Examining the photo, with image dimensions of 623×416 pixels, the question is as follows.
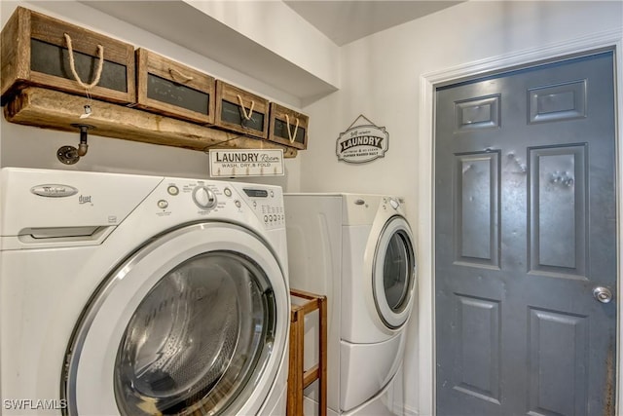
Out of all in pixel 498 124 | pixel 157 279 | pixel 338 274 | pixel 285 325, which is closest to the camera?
pixel 157 279

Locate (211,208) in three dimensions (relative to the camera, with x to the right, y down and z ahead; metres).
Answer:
(-0.26, 0.00, 0.80)

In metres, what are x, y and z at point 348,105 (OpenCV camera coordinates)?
(0.25, -0.70, 2.10)

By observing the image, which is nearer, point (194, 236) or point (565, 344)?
point (194, 236)

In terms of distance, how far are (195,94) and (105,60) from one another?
0.33 m

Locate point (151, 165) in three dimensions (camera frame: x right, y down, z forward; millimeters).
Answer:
(-744, -199, 1423)

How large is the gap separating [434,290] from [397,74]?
52.4 inches

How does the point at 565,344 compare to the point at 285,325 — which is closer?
the point at 285,325

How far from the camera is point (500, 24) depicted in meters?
1.58

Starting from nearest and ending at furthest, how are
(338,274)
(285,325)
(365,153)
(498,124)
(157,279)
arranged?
(157,279) < (285,325) < (338,274) < (498,124) < (365,153)

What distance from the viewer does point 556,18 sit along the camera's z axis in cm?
144

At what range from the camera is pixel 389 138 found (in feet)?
6.28

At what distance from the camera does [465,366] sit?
1.70 metres

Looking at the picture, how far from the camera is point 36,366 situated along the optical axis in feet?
1.81

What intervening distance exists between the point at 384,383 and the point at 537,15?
6.47ft

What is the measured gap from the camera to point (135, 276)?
0.64 m

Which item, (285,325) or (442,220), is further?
(442,220)

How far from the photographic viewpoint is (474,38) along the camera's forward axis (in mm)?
1649

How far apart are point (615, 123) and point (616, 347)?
3.18 feet

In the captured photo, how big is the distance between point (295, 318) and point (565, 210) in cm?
134

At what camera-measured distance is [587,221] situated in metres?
1.39

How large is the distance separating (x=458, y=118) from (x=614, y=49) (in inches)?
25.8

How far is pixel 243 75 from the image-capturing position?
1.85 metres
